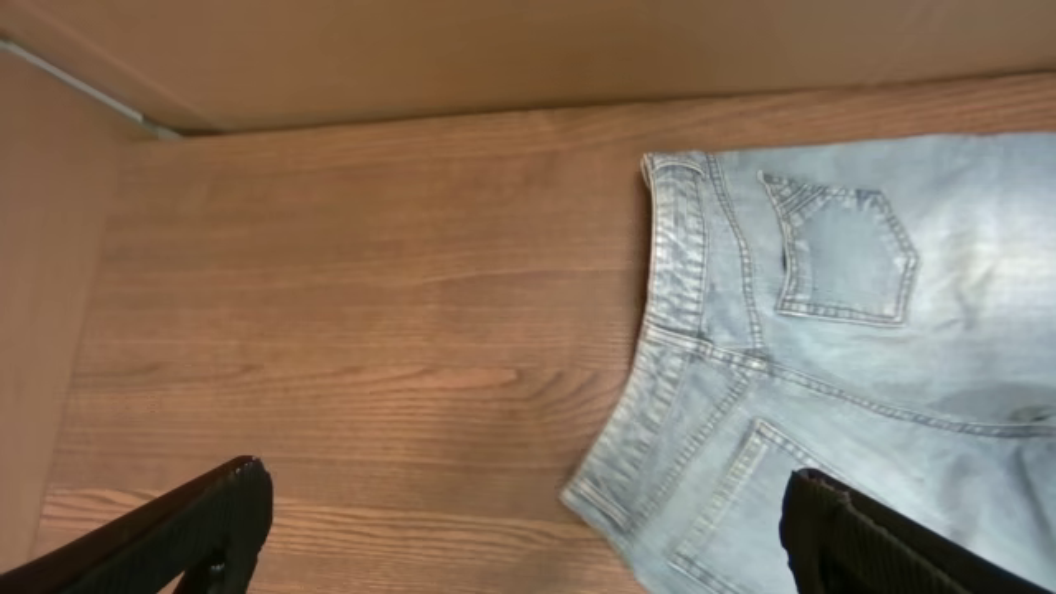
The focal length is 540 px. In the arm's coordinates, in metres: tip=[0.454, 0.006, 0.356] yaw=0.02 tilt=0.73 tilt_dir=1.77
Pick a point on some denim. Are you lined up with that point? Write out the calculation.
Denim: pixel (845, 355)
Spot straight below the gripper: (596, 452)
Error right in the image: about 0.201 m
Error up in the image: about 0.076 m
Image right, in the arm's axes = (cos(yaw), sin(yaw)) = (cos(0.02), sin(0.02)) = (1.000, 0.020)
Image up, in the arm's axes = (-sin(yaw), cos(yaw)) = (-0.020, 1.000)
Move = error right * image right + error up * image up = 0.201 * (1.000, 0.020) + 0.076 * (-0.020, 1.000) = (0.199, 0.080) m
New position = tip + move = (0.454, 0.006) + (0.199, 0.080) = (0.653, 0.086) m
Distance to move = sqrt(0.199^2 + 0.080^2) = 0.214 m
Lined up (within 0.02 m)? 0.214 >= 0.02, so no
